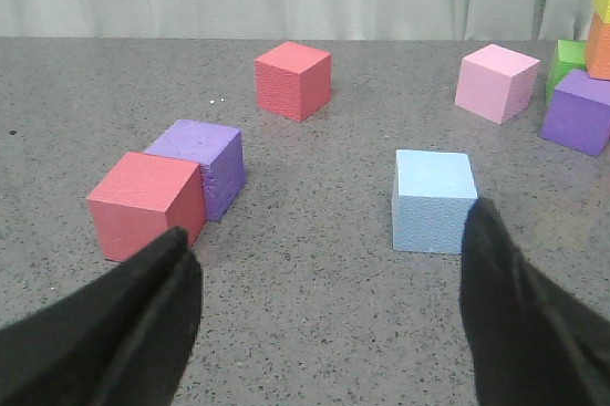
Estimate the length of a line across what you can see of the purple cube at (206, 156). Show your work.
Physical size ≈ 8.3 cm
Endpoints: (175, 122), (238, 191)
Size in pixels = √((238 - 175)² + (191 - 122)²) = 93 px
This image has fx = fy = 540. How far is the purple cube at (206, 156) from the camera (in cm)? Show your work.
Depth = focal length × physical size / size in pixels = 540 × 8.3 / 93 = 48.2 cm
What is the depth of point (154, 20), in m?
0.772
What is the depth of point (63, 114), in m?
0.605
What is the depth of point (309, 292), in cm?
40.3
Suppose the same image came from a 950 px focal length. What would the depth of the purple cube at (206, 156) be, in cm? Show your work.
Depth = focal length × physical size / size in pixels = 950 × 8.3 / 93 = 84.8 cm
